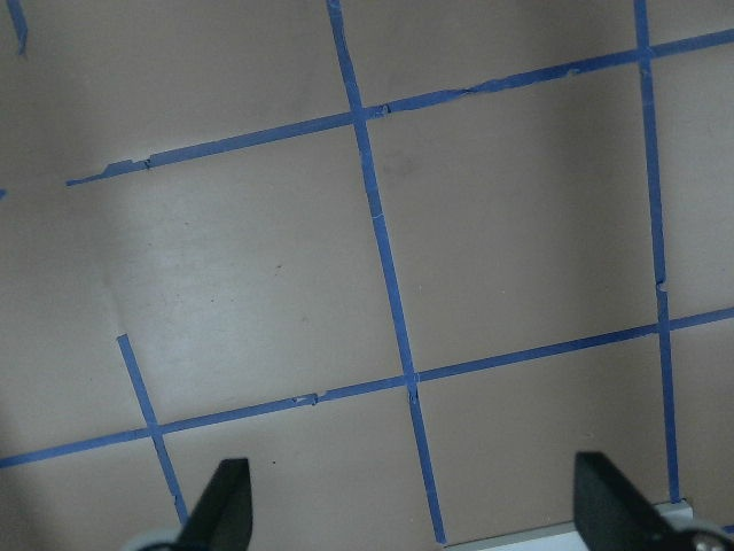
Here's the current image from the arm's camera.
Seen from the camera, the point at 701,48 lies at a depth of 430 millimeters.
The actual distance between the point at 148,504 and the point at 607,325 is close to 478 millimeters.
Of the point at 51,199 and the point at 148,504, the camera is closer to the point at 51,199.
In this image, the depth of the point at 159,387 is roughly 496 millimeters.
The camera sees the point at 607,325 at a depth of 495 millimeters.
